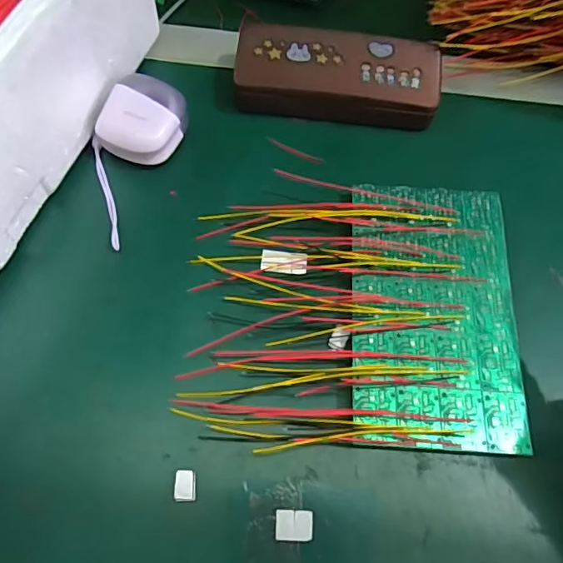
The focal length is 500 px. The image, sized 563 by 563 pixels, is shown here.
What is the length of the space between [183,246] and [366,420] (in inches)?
6.40

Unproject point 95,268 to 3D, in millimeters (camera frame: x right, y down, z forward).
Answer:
(-122, -8, 325)

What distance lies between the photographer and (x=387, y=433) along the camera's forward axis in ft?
0.93

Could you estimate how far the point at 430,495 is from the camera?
282 mm

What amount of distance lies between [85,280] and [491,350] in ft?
0.86

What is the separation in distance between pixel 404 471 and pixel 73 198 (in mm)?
280

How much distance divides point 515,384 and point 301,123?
239mm

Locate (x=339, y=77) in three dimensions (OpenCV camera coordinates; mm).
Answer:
(43, -150, 364)

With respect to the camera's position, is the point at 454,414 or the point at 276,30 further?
the point at 276,30

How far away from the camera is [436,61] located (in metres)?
0.37

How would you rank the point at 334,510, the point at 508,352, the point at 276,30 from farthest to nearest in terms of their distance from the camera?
the point at 276,30
the point at 508,352
the point at 334,510

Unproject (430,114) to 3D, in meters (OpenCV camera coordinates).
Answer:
(0.112, -0.125, 0.372)

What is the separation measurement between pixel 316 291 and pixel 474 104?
0.21m

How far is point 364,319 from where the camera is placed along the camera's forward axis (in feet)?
1.01

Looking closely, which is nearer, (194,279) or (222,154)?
(194,279)

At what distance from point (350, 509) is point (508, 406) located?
0.11 meters

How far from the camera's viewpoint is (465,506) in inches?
11.08

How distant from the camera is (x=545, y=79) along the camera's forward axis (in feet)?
1.34

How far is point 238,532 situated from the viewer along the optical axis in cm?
27.2

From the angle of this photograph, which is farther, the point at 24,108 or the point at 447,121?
the point at 447,121

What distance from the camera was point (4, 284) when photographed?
0.32 m

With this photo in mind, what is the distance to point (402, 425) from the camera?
28.4 centimetres

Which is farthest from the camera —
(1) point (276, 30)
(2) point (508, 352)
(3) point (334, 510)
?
(1) point (276, 30)
